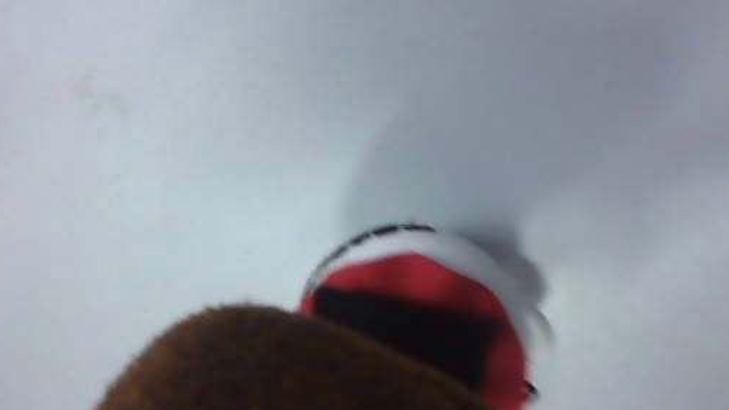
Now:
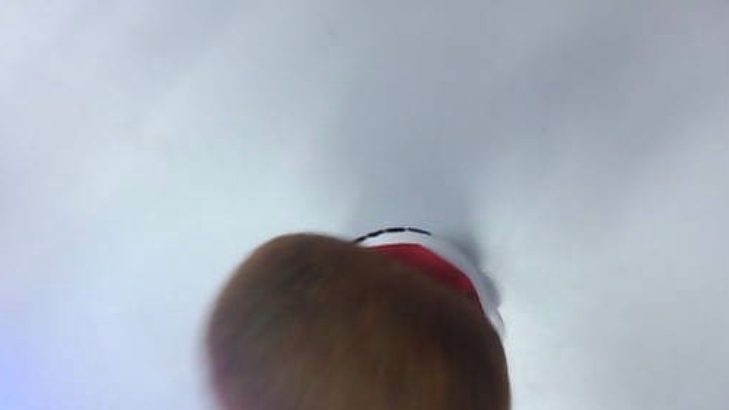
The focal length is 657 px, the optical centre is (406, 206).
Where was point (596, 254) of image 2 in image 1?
[678, 248]
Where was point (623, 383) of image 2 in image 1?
[705, 409]
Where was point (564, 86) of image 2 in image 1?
[646, 17]
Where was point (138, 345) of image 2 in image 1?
[99, 346]
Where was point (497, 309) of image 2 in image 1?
[543, 314]
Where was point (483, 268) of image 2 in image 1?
[525, 264]
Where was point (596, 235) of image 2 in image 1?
[680, 223]
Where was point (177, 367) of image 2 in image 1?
hidden
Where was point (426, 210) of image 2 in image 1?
[450, 189]
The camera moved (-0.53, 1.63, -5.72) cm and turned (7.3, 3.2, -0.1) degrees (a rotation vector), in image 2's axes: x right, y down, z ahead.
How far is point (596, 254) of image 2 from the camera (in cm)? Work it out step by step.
Match in image 1: (678, 248)
Lens distortion: small
Without the rotation = (678, 248) rotated by (-7.3, -3.2, 0.1) degrees = (640, 332)
Shift in y = 332 − 254 = 78 px
Pixels from centre = 332 − 206 = 126 px
Depth = (focal length × move down − pixels from centre × move ahead) / shift = (657 × 1.63 − 126 × (-5.72)) / 78 = (1070.91 − (-720.72)) / 78 = 1791.63 / 78 = 23.0 cm
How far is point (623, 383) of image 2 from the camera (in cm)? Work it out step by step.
Match in image 1: (705, 409)
Lens distortion: small
Without the rotation = (705, 409) rotated by (-7.3, -3.2, 0.1) degrees = (675, 499)
Shift in y = 499 − 383 = 116 px
Pixels from centre = 499 − 206 = 293 px
Depth = (focal length × move down − pixels from centre × move ahead) / shift = (657 × 1.63 − 293 × (-5.72)) / 116 = (1070.91 − (-1675.96)) / 116 = 2746.87 / 116 = 23.7 cm
